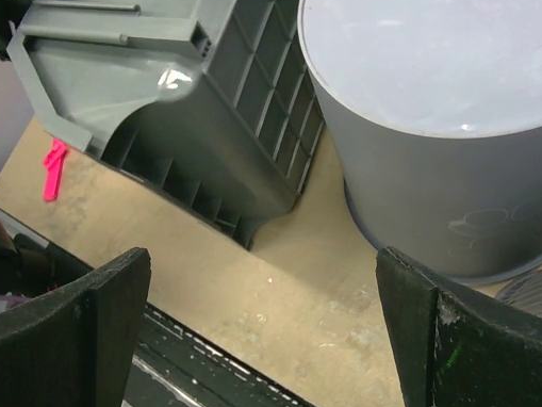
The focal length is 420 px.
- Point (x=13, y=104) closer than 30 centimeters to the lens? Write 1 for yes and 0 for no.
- 0
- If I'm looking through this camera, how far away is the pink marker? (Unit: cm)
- around 69.7 centimeters
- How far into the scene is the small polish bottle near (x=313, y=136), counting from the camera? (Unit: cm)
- I can't see the small polish bottle here.
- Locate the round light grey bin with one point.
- (x=461, y=110)
